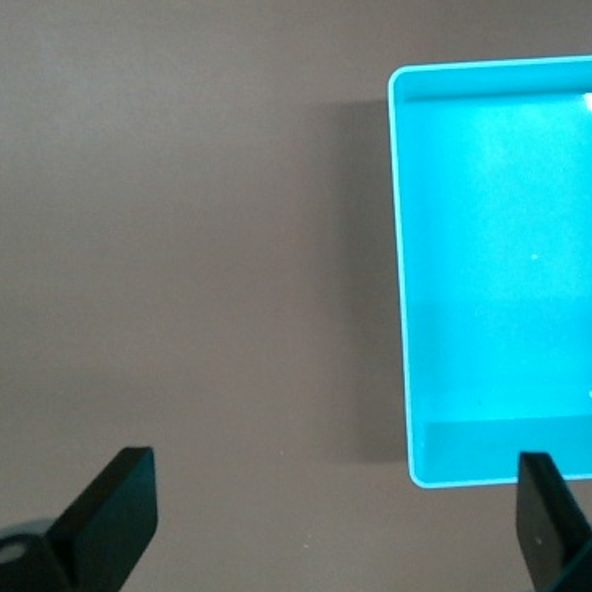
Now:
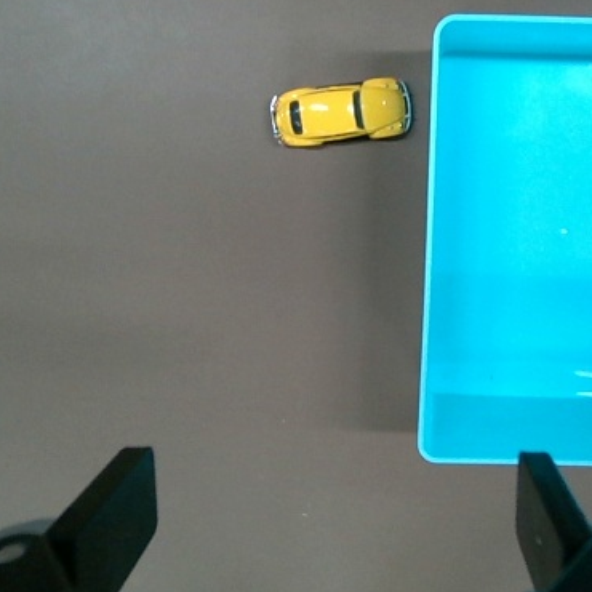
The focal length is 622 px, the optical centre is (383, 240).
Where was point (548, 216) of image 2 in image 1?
[522, 243]
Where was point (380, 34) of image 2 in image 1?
[355, 81]
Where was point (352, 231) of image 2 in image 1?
[338, 265]
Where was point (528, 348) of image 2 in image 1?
[512, 370]
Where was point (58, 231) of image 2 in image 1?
[60, 278]
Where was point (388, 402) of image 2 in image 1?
[380, 429]
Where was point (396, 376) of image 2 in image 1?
[386, 404]
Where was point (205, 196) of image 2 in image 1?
[198, 238]
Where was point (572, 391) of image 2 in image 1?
[557, 410]
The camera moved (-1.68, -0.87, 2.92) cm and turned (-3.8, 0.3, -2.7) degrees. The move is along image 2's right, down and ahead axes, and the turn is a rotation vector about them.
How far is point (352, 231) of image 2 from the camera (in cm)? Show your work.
In image 1: (338, 265)
Lens distortion: small
Corrected for the turn = (338, 265) rotated by (3.8, -0.3, 2.7) degrees = (335, 222)
Parallax in x = 335 - 352 = -17 px
Pixels from centre = 335 - 383 = -48 px
Depth = (focal length × move right - pixels from centre × move ahead) / parallax = (622 × (-1.68) - (-48) × 2.92) / (-17) = (-1044.96 - (-140.16)) / (-17) = -904.8 / (-17) = 53.2 cm
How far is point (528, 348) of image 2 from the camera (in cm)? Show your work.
In image 1: (512, 370)
Lens distortion: small
Corrected for the turn = (512, 370) rotated by (3.8, -0.3, 2.7) degrees = (502, 333)
Parallax in x = 502 - 528 = -26 px
Pixels from centre = 502 - 383 = 119 px
Depth = (focal length × move right - pixels from centre × move ahead) / parallax = (622 × (-1.68) - 119 × 2.92) / (-26) = (-1044.96 - 347.48) / (-26) = -1392.44 / (-26) = 53.6 cm
